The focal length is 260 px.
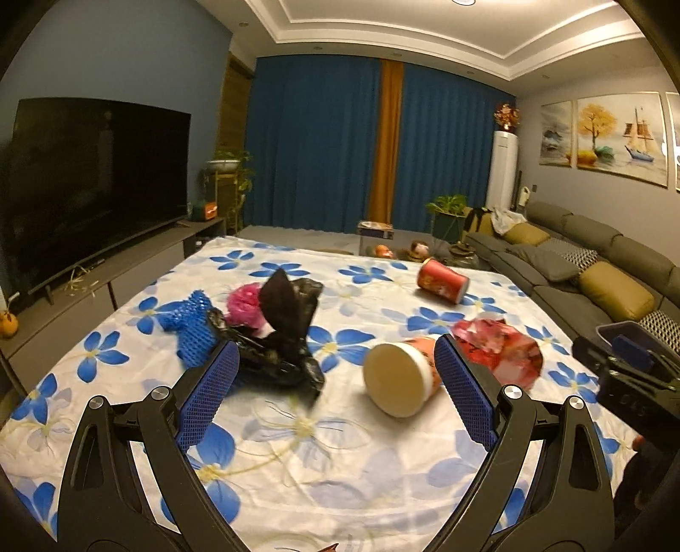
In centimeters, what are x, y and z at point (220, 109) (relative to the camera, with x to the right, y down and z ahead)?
(-125.7, -174.7, 219.8)

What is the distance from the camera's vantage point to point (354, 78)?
105.70 inches

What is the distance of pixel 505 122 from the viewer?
248.7 cm

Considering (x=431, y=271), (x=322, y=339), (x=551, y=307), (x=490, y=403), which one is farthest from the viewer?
(x=551, y=307)

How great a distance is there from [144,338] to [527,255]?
2.263 m

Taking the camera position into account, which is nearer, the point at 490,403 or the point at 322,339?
the point at 490,403

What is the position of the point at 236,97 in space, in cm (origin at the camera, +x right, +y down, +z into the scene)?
(-124.7, -216.9, 253.4)

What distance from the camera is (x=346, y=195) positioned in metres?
3.266

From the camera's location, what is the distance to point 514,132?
8.496 ft

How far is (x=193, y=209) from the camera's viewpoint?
1.871 m

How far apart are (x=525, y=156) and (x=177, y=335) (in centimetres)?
392.0

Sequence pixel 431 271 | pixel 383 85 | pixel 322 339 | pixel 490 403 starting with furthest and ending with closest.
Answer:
pixel 383 85 > pixel 431 271 > pixel 322 339 > pixel 490 403

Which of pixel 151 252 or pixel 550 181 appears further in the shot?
pixel 550 181

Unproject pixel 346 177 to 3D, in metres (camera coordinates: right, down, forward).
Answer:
(0.122, -1.196, 3.183)

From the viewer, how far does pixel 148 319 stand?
307 mm

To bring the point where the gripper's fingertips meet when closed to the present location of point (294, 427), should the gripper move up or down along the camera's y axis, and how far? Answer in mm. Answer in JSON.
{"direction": "down", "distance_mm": 105}

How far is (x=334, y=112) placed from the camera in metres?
2.876

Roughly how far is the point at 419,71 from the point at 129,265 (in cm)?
374.9

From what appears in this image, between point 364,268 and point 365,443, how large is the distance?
0.409 metres

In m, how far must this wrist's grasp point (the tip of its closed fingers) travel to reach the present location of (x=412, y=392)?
0.114

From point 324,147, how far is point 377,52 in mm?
1512

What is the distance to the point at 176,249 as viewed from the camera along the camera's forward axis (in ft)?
4.771

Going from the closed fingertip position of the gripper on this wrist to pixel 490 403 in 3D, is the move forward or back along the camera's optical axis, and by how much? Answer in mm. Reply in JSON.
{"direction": "back", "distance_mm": 67}

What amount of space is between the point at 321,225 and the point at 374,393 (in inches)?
129.48

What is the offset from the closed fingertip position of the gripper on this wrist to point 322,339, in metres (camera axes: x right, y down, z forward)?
(-0.018, 0.054, 0.196)

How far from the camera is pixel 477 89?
8.365 ft

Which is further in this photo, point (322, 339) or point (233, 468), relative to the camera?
point (322, 339)
